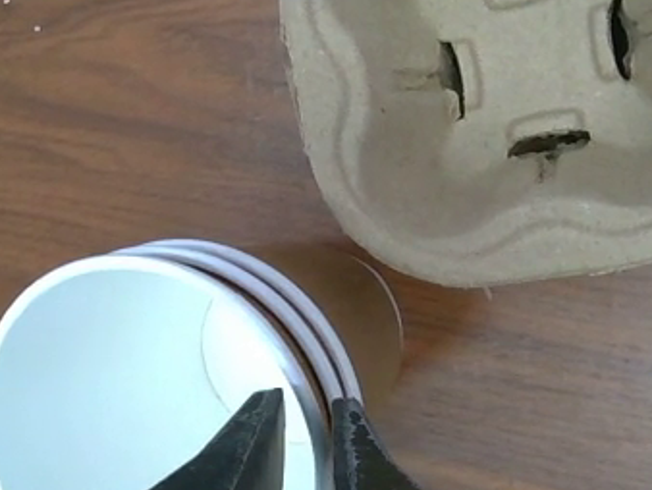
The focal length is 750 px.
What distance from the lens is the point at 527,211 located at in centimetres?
16.9

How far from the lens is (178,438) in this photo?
0.208m

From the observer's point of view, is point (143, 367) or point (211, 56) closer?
point (143, 367)

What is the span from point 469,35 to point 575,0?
2.8cm

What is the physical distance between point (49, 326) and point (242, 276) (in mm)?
49

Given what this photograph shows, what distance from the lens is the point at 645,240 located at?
0.158 meters

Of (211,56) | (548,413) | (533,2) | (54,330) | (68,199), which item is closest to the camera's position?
(54,330)

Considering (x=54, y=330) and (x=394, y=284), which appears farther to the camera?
(x=394, y=284)

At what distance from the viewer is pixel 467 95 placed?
20.7cm

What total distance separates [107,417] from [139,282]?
0.040 meters

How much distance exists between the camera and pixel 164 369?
20.7 centimetres

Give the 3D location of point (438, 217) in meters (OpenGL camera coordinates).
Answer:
(0.028, 0.007, -0.186)

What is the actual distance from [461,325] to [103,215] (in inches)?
5.68

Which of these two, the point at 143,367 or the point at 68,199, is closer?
the point at 143,367

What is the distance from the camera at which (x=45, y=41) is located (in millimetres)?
293

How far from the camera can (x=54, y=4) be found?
0.289 metres

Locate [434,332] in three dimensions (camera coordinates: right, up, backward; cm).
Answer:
(3.7, -3.0, -25.6)

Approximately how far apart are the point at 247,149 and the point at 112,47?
6.5 centimetres

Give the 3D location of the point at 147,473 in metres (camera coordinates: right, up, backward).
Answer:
(-0.047, -0.061, -0.198)

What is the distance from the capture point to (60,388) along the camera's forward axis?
18.3 cm

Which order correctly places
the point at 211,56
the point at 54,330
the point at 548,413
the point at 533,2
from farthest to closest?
the point at 211,56, the point at 548,413, the point at 533,2, the point at 54,330

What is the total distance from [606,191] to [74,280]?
119 mm

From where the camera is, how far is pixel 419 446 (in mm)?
264
